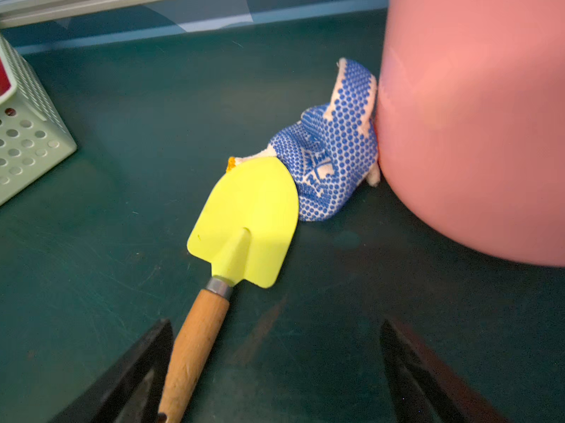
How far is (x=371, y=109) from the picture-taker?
0.16 m

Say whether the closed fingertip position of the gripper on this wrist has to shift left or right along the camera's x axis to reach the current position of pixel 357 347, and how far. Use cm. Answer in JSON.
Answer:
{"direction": "right", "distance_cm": 4.8}

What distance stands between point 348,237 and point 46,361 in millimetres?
243

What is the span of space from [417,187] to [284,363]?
134mm

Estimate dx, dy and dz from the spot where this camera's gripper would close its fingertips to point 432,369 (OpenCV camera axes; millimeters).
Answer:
(45, -5, -23)

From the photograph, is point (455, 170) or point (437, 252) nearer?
point (455, 170)

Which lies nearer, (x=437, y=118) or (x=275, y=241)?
(x=437, y=118)

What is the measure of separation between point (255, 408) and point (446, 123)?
0.580 ft

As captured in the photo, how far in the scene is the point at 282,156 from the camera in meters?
0.20

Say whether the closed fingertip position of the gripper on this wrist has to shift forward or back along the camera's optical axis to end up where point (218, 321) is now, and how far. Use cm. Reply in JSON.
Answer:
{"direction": "forward", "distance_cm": 5.9}

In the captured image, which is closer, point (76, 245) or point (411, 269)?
point (411, 269)

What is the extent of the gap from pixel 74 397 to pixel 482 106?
0.911ft

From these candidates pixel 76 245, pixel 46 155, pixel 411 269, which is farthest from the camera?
pixel 46 155

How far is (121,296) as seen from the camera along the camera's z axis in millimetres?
185

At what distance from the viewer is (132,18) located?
36.3 centimetres

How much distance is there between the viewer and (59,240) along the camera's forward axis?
0.22 meters

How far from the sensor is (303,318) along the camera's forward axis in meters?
0.17

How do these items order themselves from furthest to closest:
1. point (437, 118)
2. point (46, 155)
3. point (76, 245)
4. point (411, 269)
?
point (46, 155)
point (76, 245)
point (411, 269)
point (437, 118)

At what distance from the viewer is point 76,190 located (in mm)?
246

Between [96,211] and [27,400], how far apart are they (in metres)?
0.14

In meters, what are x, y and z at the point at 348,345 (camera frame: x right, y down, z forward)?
(0.040, 0.078, 0.155)

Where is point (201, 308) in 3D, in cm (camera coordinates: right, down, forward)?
(-5.3, 5.9, 15.4)

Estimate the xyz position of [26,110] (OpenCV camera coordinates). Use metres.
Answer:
(-0.261, -0.095, 0.219)

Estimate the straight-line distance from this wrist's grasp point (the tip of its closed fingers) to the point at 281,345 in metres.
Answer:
0.07

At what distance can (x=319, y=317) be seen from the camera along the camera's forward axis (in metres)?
0.16

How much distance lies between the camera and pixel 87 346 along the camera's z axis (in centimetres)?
17.1

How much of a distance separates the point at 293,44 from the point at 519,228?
12.30 inches
